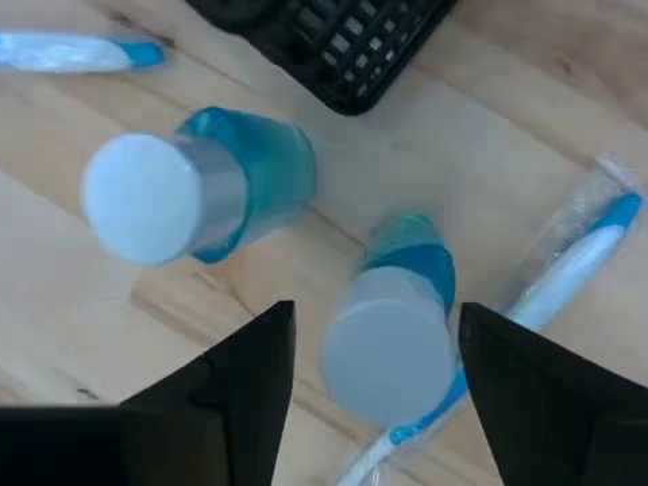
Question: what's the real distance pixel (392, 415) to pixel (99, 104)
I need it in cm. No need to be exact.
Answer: 16

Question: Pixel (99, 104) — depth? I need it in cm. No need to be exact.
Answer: 17

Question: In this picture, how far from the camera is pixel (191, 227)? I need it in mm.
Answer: 72

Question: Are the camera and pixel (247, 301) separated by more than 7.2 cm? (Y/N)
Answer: Y

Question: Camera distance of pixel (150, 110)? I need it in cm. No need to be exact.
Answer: 17

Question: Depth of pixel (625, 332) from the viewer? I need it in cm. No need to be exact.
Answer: 15

